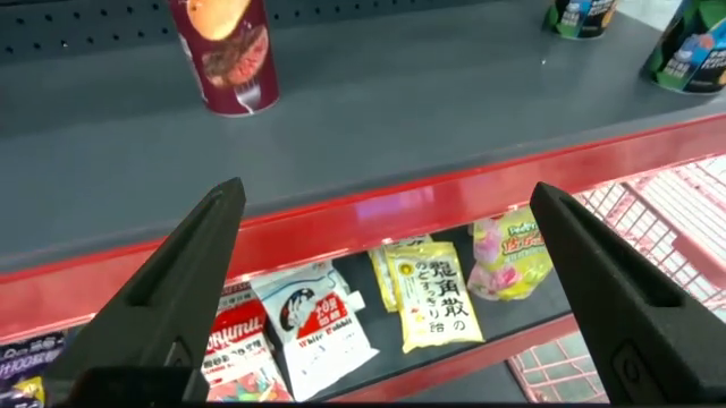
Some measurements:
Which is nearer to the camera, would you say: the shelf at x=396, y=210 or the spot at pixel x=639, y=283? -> The spot at pixel x=639, y=283
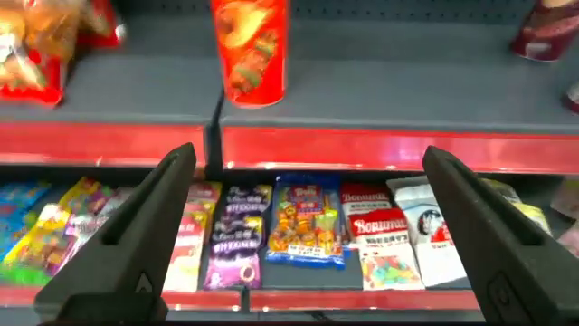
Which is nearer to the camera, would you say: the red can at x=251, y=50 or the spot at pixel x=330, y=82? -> The red can at x=251, y=50
